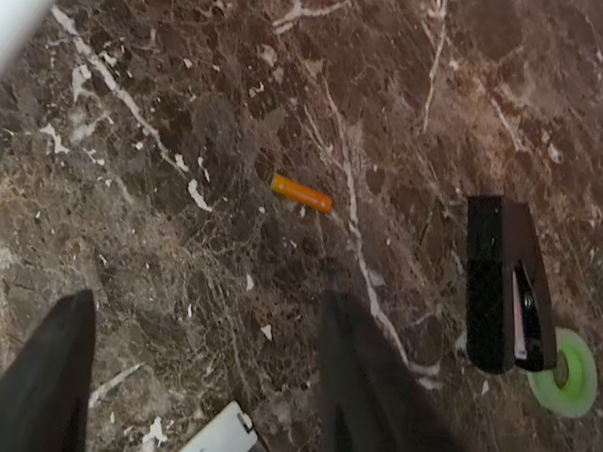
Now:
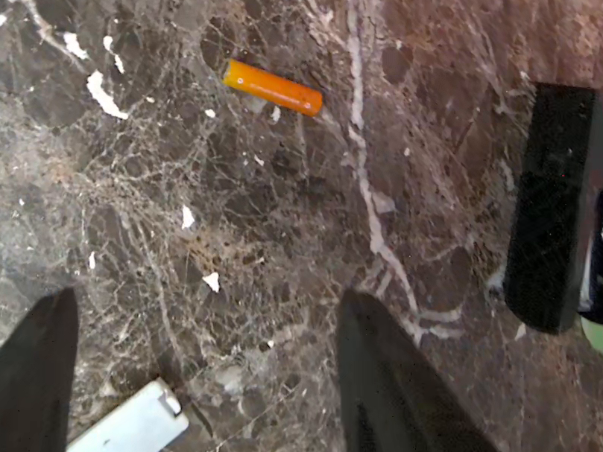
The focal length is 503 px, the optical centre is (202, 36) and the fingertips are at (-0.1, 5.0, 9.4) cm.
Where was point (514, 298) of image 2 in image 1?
[474, 355]
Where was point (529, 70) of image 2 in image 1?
[461, 187]
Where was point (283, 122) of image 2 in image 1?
[307, 217]
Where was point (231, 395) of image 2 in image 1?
[283, 426]
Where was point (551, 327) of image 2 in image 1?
[499, 370]
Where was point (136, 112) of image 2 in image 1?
[217, 207]
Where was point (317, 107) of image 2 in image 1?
[328, 206]
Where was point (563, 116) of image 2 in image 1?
[485, 216]
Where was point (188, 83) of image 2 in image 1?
[247, 189]
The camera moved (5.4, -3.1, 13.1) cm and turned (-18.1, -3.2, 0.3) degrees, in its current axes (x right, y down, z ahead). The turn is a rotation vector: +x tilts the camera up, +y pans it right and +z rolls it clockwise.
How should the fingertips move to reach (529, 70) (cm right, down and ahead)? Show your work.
Match in image 1: (461, 187)
Lens distortion: small, but non-square pixels can throw off triangulation
Estimated depth ≈ 24.6 cm
Right of the camera ≈ 16.0 cm
Down from the camera ≈ 1.5 cm
From the fingertips = (right, down, depth) - fingertips = (16.0, 1.5, 24.6) - (-0.1, 5.0, 9.4) = (16.1, -3.5, 15.2) cm
Between the fingers? no
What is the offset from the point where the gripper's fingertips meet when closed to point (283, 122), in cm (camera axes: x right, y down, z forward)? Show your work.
Match in image 1: (307, 217)
Lens distortion: small, but non-square pixels can throw off triangulation
Estimated depth ≈ 21.6 cm
Right of the camera ≈ 3.5 cm
Down from the camera ≈ 3.4 cm
From the fingertips = (right, down, depth) - fingertips = (3.5, 3.4, 21.6) - (-0.1, 5.0, 9.4) = (3.6, -1.6, 12.2) cm
Between the fingers? no
